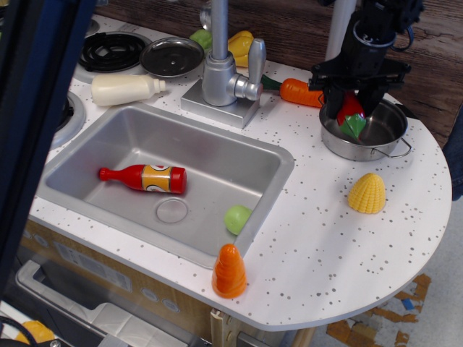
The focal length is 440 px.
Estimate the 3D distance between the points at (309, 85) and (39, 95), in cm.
35.4
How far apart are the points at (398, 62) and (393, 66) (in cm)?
0.8
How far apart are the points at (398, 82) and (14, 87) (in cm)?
41.4
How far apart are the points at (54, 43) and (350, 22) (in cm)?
35.9
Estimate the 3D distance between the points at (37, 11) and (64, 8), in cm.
0.9
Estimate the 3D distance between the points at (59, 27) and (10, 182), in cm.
5.7
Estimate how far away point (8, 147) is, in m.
0.149
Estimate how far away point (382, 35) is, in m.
0.394
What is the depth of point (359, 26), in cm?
40.8
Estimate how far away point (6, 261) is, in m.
0.174
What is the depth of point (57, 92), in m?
0.154
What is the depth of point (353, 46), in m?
0.431
